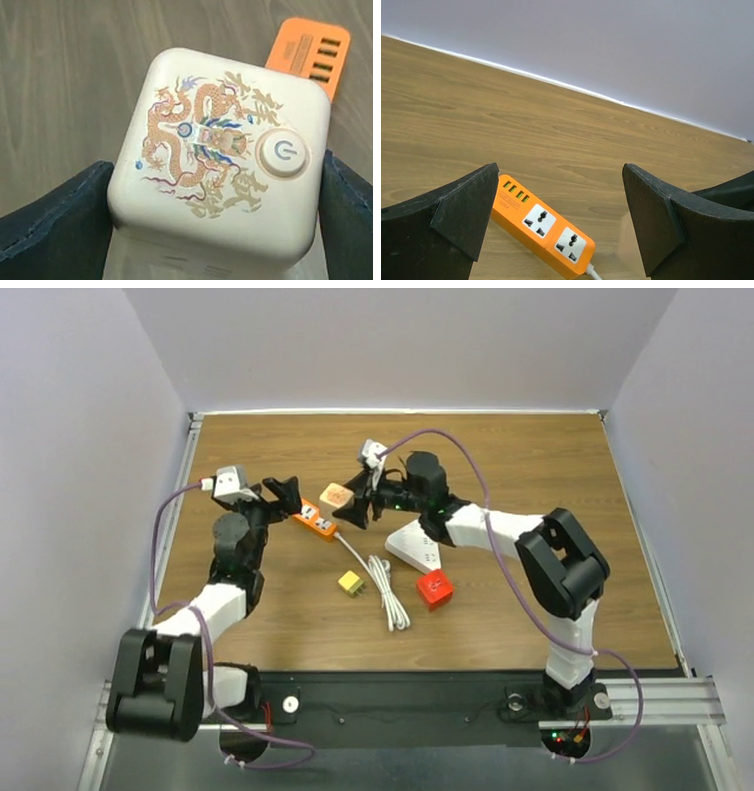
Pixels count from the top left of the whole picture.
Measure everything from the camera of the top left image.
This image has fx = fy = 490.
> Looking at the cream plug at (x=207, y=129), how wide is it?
Approximately 5.5cm.
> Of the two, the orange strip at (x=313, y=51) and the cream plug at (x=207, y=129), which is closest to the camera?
Pretty sure it's the cream plug.
